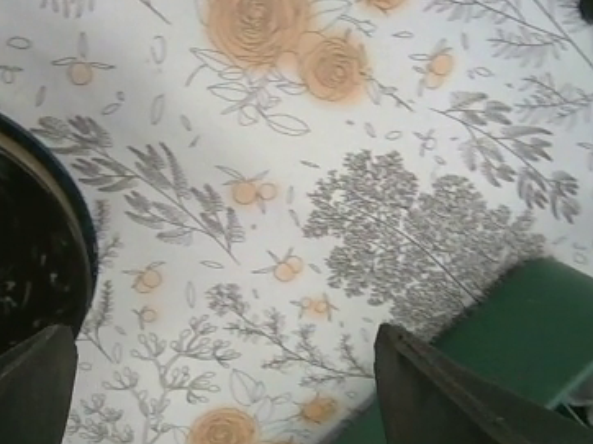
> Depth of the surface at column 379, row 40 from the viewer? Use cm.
29.0 centimeters
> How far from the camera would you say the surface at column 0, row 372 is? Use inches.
4.0 inches
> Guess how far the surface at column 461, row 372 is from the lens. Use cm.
11.2 centimeters
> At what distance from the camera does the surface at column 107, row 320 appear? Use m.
0.302 meters
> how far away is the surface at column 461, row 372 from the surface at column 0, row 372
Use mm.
78 millimeters
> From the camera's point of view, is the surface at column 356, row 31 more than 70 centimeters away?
No
